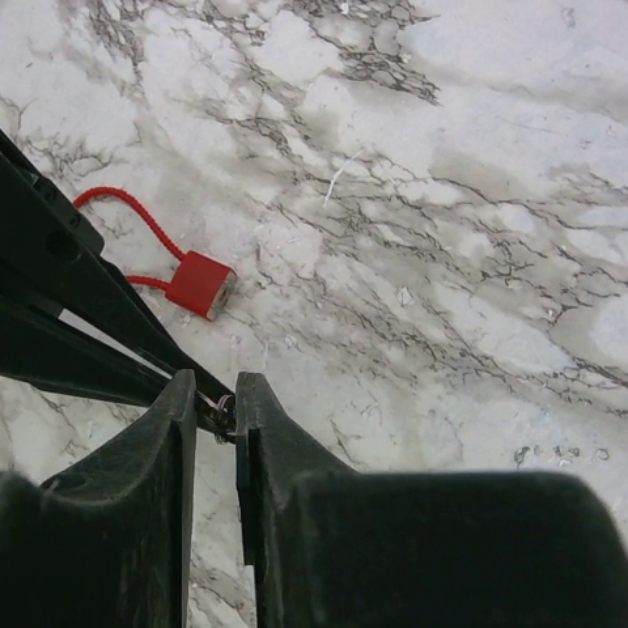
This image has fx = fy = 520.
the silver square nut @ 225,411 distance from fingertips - 1.7 centimetres
